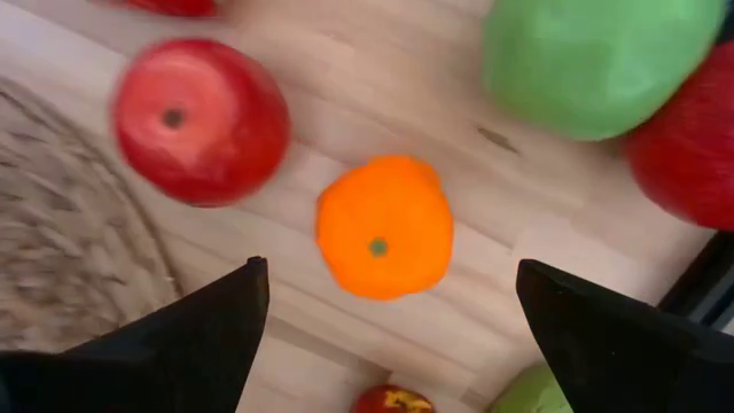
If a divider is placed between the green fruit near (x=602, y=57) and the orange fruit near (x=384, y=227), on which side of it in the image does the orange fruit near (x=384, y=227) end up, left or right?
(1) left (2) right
1
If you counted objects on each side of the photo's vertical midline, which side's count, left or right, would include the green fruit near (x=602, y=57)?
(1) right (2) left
1
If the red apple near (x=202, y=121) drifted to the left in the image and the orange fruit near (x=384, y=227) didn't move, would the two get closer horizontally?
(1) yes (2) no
2
